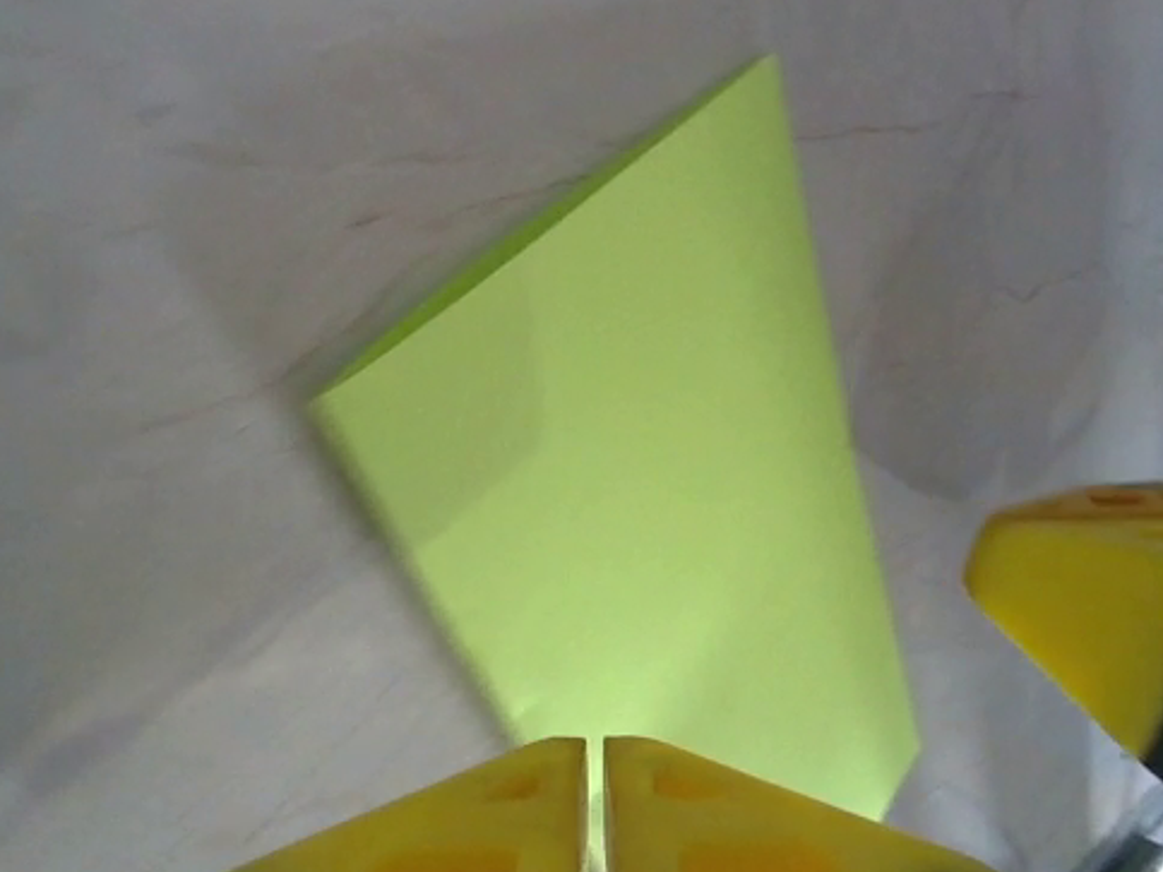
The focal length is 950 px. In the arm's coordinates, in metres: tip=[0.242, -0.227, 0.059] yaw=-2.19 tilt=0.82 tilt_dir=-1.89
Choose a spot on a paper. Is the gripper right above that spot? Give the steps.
Paper: at (597, 450)
Going straight down, the gripper lands at: (359, 651)
Error right in the image ≈ 0.042 m
Error up in the image ≈ 0.020 m
Image right, in the arm's axes = (cos(yaw), sin(yaw)) = (cos(-2.19), sin(-2.19)) = (-0.580, -0.814)
Image up, in the arm's axes = (-sin(yaw), cos(yaw)) = (0.814, -0.580)
Move = error right * image right + error up * image up = 0.042 * (-0.580, -0.814) + 0.020 * (0.814, -0.580) = (-0.008, -0.046) m
Target = tip + move = (0.242, -0.227) + (-0.008, -0.046) = (0.234, -0.273) m
Length of the move = sqrt((-0.008)^2 + (-0.046)^2) = 0.047 m
Lined up (within 0.02 m)? 0.047 >= 0.02, so no
